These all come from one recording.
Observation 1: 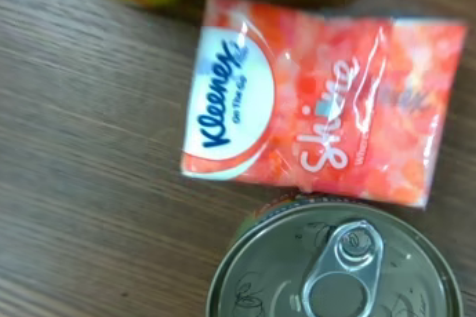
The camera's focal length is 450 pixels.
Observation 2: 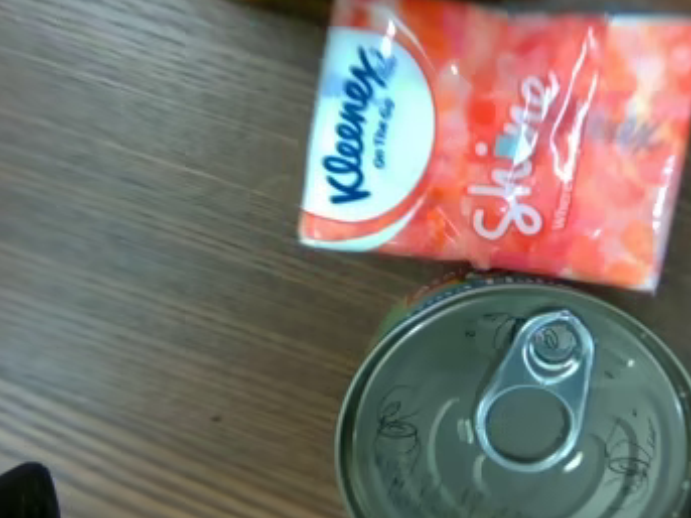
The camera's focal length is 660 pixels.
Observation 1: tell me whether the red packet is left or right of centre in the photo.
right
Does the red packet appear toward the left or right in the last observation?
right
